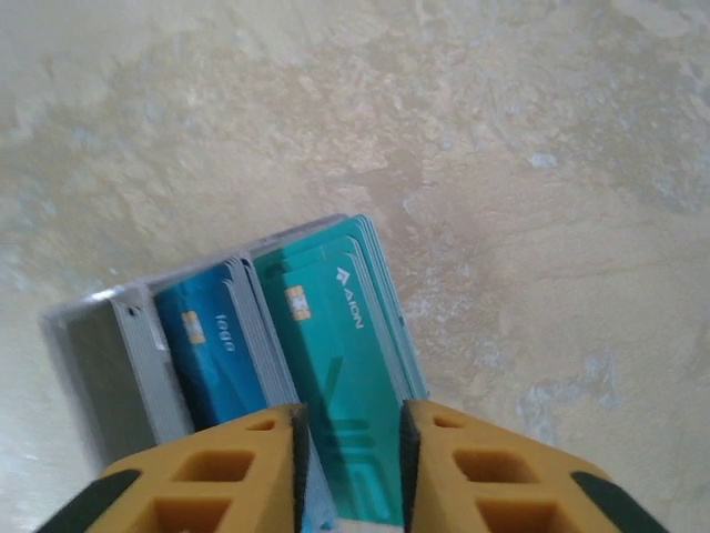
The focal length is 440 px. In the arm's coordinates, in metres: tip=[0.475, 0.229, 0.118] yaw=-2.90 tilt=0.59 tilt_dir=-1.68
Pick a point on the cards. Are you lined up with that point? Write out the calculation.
Cards: pixel (333, 333)
Where the gripper would land: (325, 384)
Offset right in the image ≈ 0.002 m
Offset up in the image ≈ 0.016 m
Image right, in the arm's axes = (cos(yaw), sin(yaw)) = (cos(-2.90), sin(-2.90)) = (-0.971, -0.239)
Image up, in the arm's axes = (-sin(yaw), cos(yaw)) = (0.239, -0.971)
Move = offset right · image right + offset up · image up = 0.002 · (-0.971, -0.239) + 0.016 · (0.239, -0.971) = (0.002, -0.016) m
New position = tip + move = (0.475, 0.229) + (0.002, -0.016) = (0.477, 0.213) m
Distance to move = √(0.002² + (-0.016)²) = 0.016 m
Lined up (within 0.02 m)? 0.016 < 0.02, so yes
